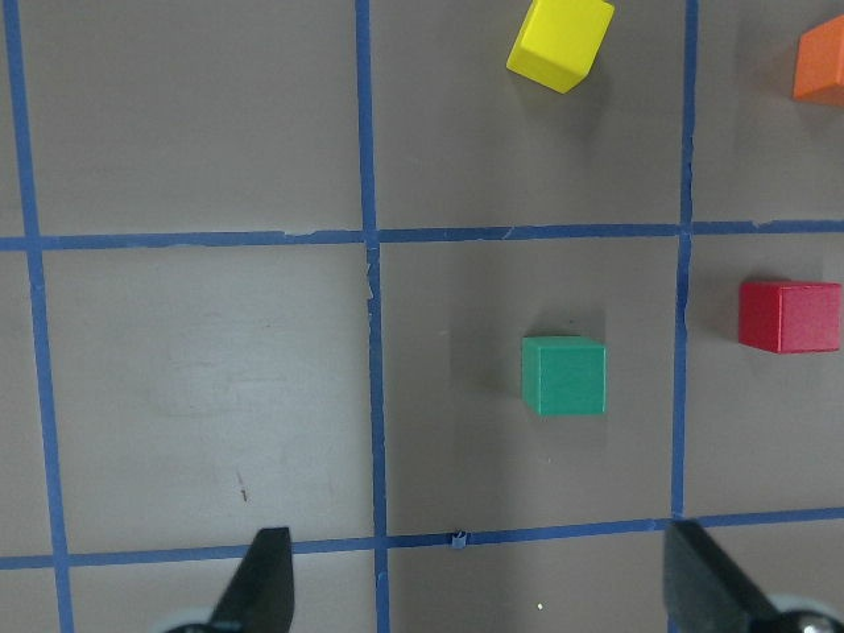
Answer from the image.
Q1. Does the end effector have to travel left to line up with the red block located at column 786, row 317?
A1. Nope

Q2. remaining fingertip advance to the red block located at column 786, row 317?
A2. Still 279 mm.

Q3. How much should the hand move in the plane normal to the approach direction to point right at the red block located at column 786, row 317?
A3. Move the gripper 246 mm right and 29 mm up.

